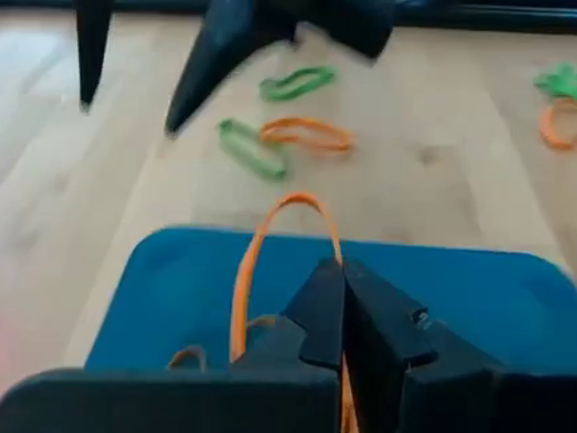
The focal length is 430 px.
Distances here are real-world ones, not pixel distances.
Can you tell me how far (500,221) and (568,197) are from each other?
6.2cm

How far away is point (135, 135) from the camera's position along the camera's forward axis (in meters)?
0.341

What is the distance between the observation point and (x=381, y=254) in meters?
0.195

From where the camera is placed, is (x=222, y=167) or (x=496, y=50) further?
(x=496, y=50)

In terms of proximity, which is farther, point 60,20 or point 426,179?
point 60,20

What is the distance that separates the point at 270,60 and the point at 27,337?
1.016 ft

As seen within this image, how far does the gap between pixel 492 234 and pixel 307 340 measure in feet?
0.803

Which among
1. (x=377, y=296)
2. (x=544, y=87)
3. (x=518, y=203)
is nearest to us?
(x=377, y=296)

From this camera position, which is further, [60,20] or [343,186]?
[60,20]

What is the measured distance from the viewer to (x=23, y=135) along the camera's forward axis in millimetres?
342

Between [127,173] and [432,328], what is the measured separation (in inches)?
11.22

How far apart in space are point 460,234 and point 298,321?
0.757 ft

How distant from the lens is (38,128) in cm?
34.7

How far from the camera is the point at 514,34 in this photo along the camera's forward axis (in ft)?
1.516

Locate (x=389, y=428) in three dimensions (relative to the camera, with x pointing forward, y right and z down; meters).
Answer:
(0.067, 0.016, 0.033)

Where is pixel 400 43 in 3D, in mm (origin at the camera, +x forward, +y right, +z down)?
(446, 117, -181)

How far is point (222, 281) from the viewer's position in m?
0.224

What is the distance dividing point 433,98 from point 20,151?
13.33 inches

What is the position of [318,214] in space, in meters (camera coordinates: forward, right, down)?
(0.286, 0.020, -0.001)

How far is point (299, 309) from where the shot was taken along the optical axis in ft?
0.252

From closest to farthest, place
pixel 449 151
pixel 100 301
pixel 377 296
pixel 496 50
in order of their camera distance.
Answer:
pixel 377 296 → pixel 100 301 → pixel 449 151 → pixel 496 50

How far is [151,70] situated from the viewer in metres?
0.407

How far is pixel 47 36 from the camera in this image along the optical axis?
17.65 inches
